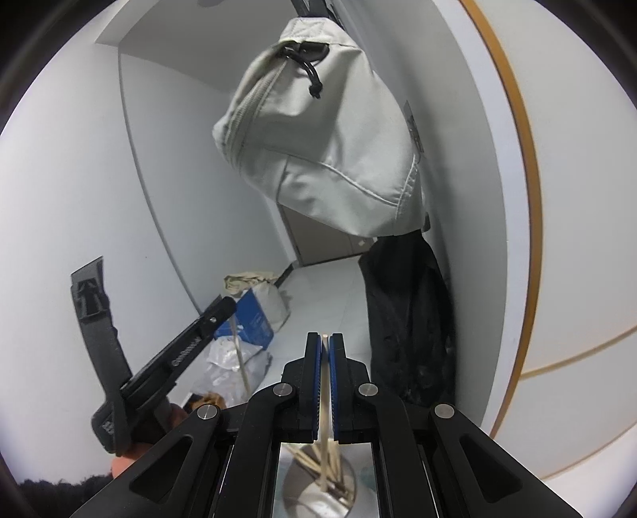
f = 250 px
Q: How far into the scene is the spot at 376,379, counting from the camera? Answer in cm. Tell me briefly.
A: Maybe 36.0 centimeters.
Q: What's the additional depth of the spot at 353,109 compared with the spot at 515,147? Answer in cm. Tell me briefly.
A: Approximately 10.6 centimeters.
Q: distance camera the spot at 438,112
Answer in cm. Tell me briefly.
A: Approximately 14.1 centimeters.
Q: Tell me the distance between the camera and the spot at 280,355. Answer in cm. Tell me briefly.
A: Maybe 136.3 centimeters.
